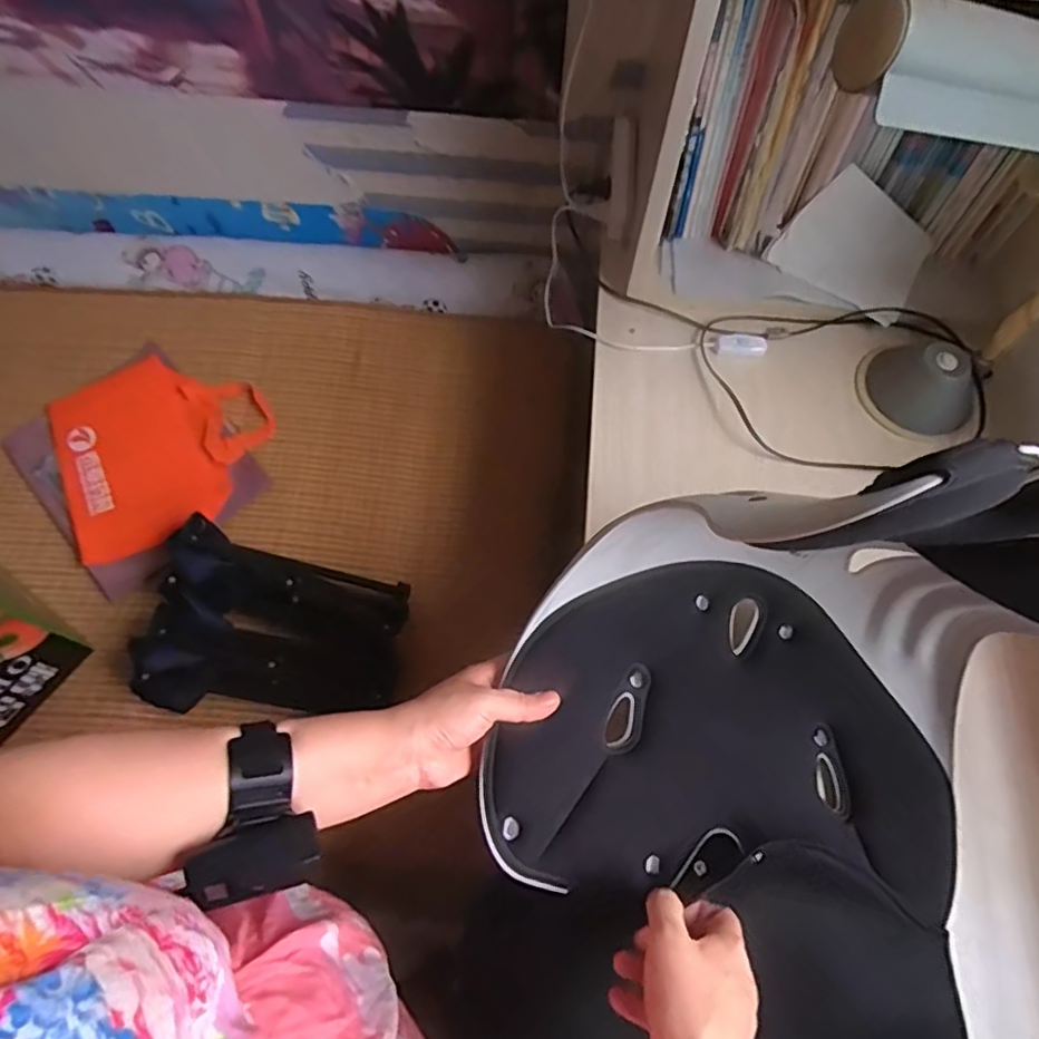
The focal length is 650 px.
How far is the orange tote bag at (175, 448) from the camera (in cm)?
101.8
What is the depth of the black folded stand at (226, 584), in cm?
86.8
